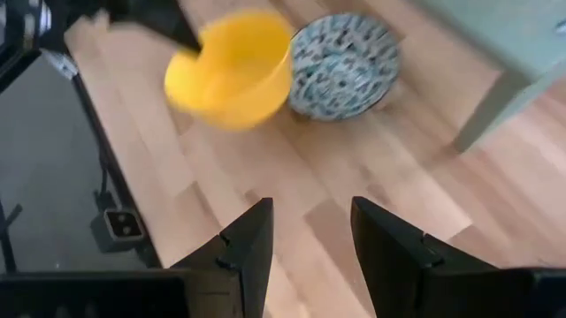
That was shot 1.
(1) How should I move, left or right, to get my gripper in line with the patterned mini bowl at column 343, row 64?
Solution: right
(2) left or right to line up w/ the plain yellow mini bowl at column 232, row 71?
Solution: left
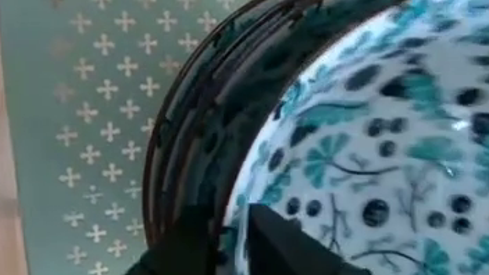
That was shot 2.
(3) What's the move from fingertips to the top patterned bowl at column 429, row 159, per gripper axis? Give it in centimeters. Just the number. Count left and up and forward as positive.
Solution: (-6.8, 0.1, 3.8)
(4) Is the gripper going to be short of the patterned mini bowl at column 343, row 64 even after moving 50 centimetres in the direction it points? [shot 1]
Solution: no
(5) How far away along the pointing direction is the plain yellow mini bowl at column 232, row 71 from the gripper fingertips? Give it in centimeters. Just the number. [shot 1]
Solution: 21.4
